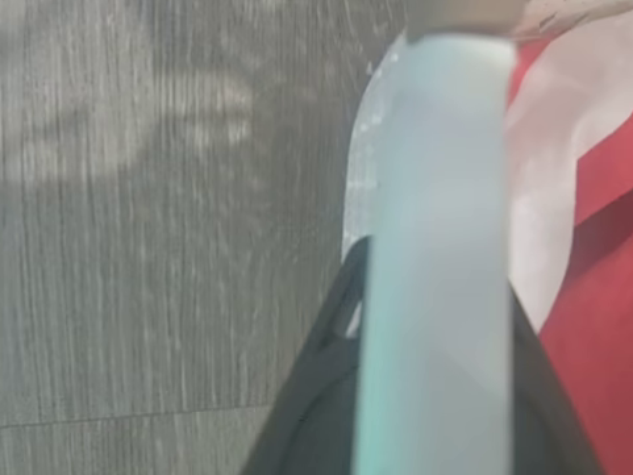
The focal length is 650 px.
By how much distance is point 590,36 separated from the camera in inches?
6.47

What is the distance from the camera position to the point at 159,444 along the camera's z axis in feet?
0.763

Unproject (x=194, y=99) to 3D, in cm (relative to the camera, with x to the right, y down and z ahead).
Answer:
(-3.8, -4.4, 21.3)

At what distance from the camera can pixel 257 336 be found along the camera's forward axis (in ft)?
0.750

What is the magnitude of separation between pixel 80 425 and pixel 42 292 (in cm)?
4.5

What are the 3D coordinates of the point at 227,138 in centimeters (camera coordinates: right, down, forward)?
(-2.8, -3.2, 21.6)

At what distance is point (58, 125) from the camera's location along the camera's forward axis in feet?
0.695

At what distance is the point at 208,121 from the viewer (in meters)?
0.215

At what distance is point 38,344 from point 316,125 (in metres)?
0.110

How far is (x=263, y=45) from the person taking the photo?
212mm

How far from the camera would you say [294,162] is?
0.718ft

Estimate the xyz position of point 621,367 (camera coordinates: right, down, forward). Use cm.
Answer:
(7.8, 3.4, 15.9)

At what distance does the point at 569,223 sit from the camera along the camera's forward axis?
15.5cm

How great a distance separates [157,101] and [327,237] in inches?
2.73

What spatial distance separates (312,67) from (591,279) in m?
0.112

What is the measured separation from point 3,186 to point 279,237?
0.274 feet

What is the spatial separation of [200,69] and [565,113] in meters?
0.116

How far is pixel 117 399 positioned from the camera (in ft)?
0.750
